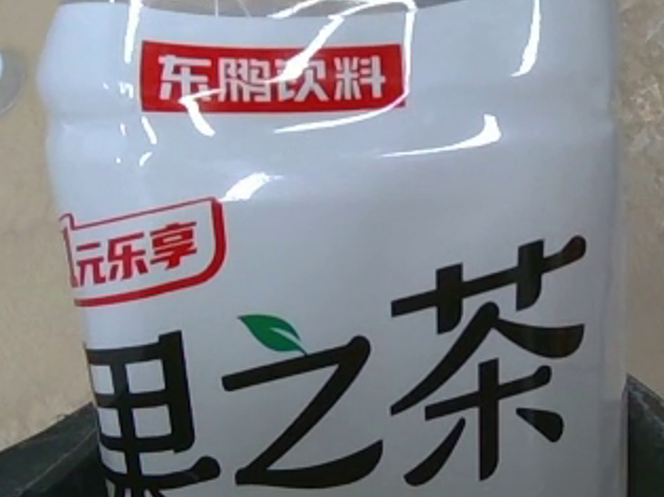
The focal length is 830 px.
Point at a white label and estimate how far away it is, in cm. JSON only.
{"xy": [345, 263], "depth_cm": 8.6}
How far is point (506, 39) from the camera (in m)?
0.084
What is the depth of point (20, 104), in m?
0.380
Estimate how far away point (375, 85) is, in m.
0.084
